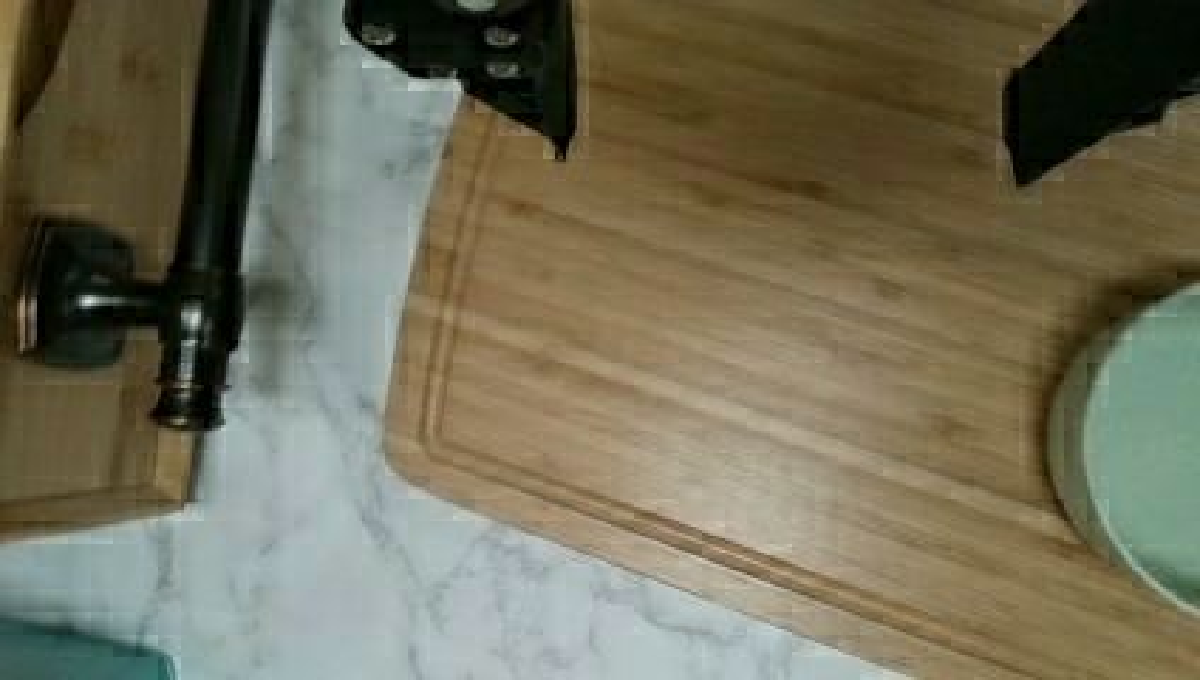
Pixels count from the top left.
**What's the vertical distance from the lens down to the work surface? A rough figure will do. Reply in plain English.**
It's 371 mm up.

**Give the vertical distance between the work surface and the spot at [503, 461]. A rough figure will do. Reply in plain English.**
Its height is 16 mm.

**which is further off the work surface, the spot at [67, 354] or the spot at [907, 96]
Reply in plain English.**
It's the spot at [67, 354].

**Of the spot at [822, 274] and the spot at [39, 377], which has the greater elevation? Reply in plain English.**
It's the spot at [39, 377].

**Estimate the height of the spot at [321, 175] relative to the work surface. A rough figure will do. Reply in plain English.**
Its height is 0 mm.

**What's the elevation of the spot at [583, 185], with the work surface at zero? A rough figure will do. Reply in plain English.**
It's 16 mm up.

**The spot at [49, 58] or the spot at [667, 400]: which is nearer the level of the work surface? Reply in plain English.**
The spot at [667, 400] is lower.

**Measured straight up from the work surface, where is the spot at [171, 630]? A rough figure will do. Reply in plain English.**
It's 0 mm up.

